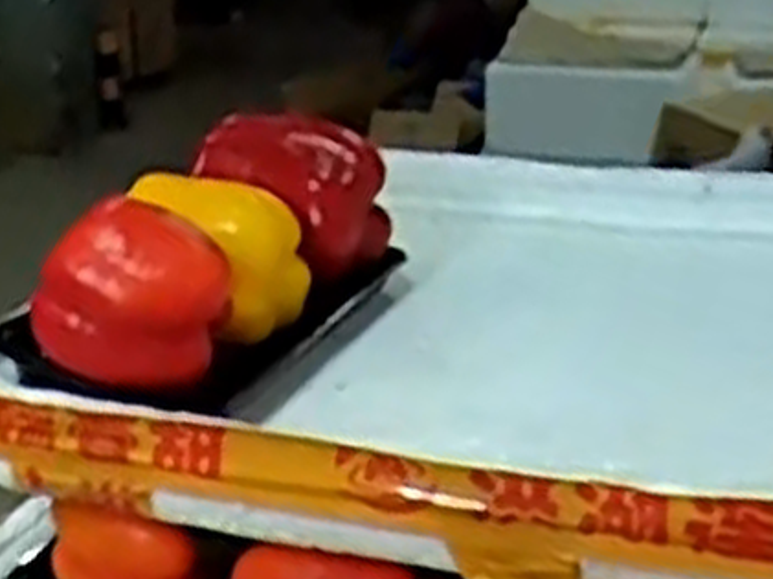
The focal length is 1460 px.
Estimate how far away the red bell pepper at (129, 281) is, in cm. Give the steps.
Edge pixels: (31, 300), (230, 300)
True size ≈ 9.3 cm
Size in the image = 230 - 31 = 199 px
Depth = focal length · true size / size in the image = 1460 · 9.3 / 199 = 68.2 cm
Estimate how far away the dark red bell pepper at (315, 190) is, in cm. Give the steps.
Edge pixels: (216, 123), (362, 249)
True size ≈ 10.8 cm
Size in the image = √((362 - 216)² + (249 - 123)²) = 193 px
Depth = focal length · true size / size in the image = 1460 · 10.8 / 193 = 81.7 cm
